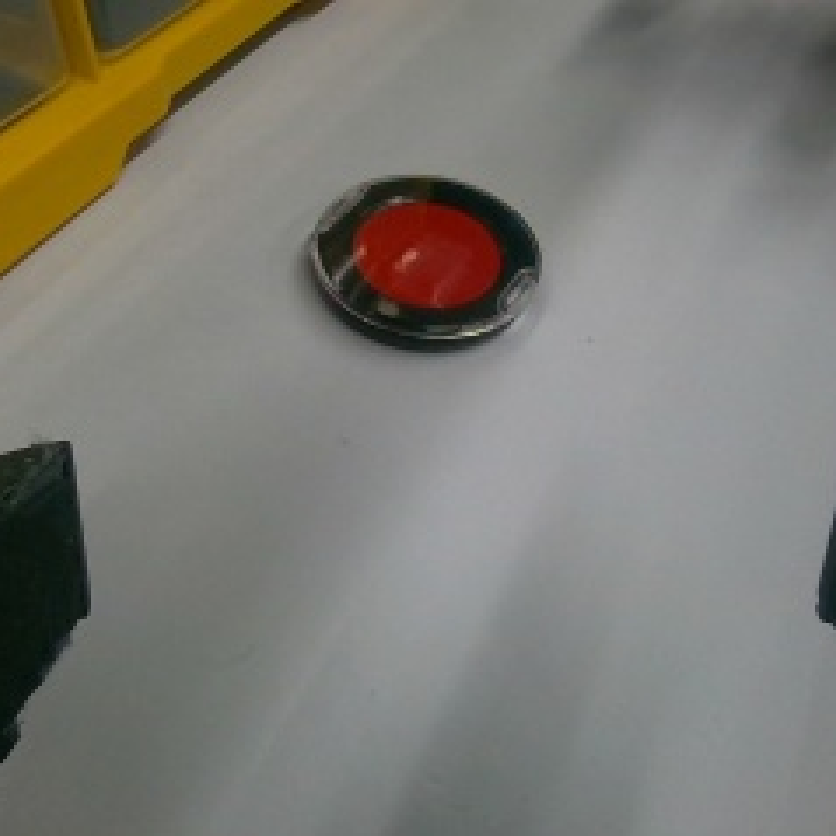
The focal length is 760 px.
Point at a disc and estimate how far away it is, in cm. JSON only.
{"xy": [424, 260], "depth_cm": 20.1}
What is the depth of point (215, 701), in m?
0.140
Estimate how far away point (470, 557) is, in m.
0.161
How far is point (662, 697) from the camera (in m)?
0.146
